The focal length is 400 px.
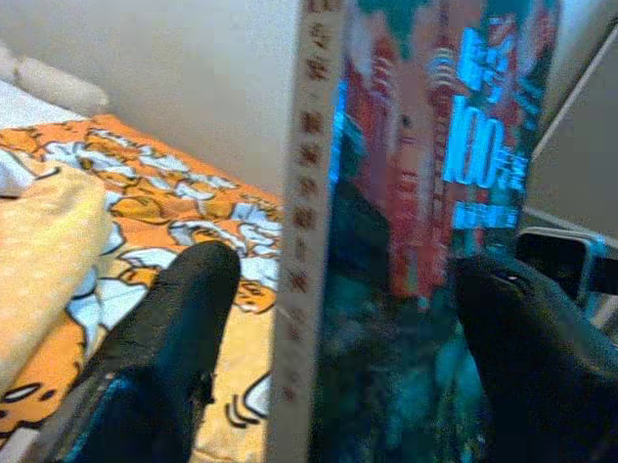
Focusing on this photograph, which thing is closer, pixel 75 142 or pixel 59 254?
pixel 59 254

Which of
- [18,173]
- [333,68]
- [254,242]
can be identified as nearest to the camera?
[333,68]

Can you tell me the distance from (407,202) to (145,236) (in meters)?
0.710

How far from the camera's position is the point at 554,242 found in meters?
0.239

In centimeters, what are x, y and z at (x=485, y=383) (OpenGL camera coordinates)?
(3.8, -3.3, -8.4)

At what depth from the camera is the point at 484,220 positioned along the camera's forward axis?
14.1cm

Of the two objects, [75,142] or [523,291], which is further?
[75,142]

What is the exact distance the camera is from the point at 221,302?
93 millimetres

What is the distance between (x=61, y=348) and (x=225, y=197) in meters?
0.842

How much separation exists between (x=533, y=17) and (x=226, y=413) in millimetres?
459

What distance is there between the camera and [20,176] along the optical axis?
0.571m

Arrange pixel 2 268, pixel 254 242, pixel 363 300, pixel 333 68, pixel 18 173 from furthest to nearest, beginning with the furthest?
pixel 254 242
pixel 18 173
pixel 2 268
pixel 363 300
pixel 333 68

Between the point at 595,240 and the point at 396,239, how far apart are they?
0.636 feet

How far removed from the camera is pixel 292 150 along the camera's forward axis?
79 millimetres

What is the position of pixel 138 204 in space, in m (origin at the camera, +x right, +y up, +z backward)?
(-0.351, 0.055, -0.818)

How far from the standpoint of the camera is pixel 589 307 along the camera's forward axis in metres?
0.234

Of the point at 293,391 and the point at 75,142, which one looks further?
the point at 75,142

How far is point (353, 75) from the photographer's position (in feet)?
0.257

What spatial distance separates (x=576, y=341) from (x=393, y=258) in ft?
0.154

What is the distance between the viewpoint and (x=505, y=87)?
0.431 feet

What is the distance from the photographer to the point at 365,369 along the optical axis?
0.327ft

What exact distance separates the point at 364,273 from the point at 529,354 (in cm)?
3.8

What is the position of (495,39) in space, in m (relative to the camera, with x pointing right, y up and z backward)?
(0.057, 0.058, -0.119)
